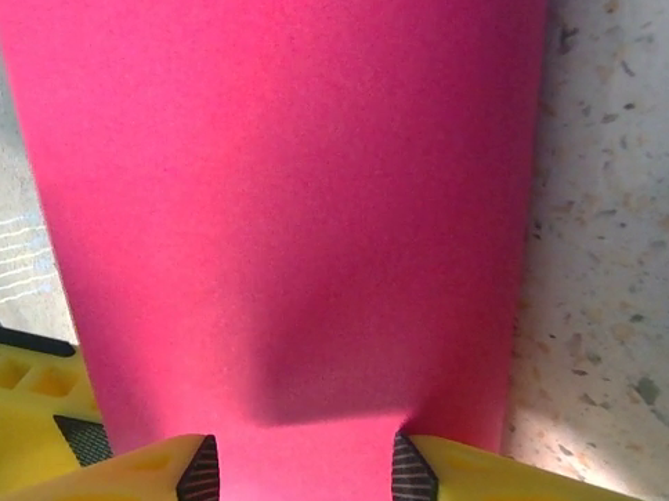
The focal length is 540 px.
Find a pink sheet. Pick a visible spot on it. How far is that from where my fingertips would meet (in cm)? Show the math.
Where the fingertips would meet: at (305, 460), depth ≈ 9.3 cm
Pink sheet: at (278, 116), depth ≈ 8.1 cm
Forward = object depth - fingertip depth = 8.1 - 9.3 = -1.2 cm
Right of the fingertips ≈ -0.4 cm
Down from the fingertips ≈ -5.6 cm
Distance = √(forward² + right² + down²) = √((-1.2)² + (-0.4)² + (-5.6)²) = 5.7 cm
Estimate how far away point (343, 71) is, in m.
0.076
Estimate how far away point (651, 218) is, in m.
0.074
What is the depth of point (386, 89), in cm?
7.6
